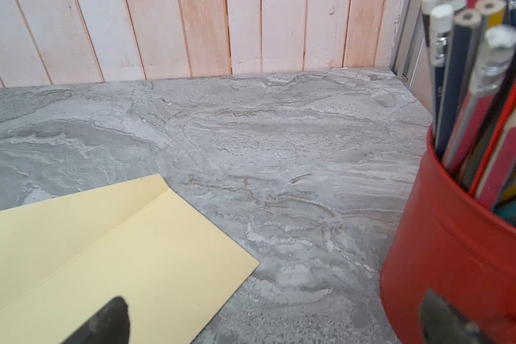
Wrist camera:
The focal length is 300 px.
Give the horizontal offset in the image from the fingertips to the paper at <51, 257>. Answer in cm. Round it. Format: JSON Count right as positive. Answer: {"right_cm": -17}
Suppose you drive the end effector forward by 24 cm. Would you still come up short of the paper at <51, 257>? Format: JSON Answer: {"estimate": false}
